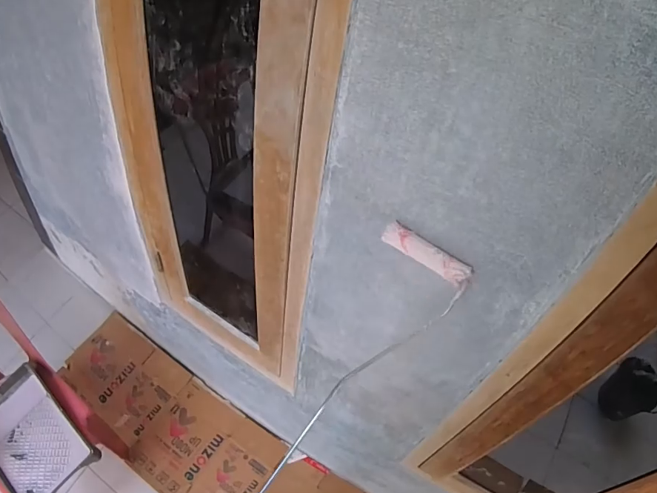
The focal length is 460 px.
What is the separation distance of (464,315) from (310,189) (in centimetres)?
27.5

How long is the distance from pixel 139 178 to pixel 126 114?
16.0 cm

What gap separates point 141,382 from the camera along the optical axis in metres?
1.60

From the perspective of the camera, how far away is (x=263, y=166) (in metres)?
0.66

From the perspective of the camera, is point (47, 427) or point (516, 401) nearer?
point (516, 401)

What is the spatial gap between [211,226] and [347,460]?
112.3 centimetres

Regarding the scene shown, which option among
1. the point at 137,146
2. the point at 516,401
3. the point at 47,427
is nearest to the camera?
the point at 516,401

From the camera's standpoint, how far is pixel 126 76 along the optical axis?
71.0 centimetres

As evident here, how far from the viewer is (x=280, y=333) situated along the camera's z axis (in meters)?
0.98

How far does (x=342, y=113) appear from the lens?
51.6 cm

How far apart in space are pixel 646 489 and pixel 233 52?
3.088 ft

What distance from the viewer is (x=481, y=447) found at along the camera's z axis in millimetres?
784

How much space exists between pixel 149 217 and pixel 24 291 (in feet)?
4.53

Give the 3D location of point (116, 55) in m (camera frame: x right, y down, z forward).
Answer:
(-0.368, -0.344, 0.685)

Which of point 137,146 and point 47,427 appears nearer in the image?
point 137,146

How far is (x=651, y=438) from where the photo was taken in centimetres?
152.1

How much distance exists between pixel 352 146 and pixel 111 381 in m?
1.50

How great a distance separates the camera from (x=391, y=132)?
1.616 feet

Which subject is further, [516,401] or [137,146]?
[137,146]

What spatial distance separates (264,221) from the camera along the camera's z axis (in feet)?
2.47

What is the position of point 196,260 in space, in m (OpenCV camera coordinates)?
(-0.643, 0.056, 2.159)

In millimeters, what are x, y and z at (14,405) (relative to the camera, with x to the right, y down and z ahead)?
(-952, 425, 1064)

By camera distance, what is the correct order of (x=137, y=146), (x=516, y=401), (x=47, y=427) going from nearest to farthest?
(x=516, y=401) < (x=137, y=146) < (x=47, y=427)
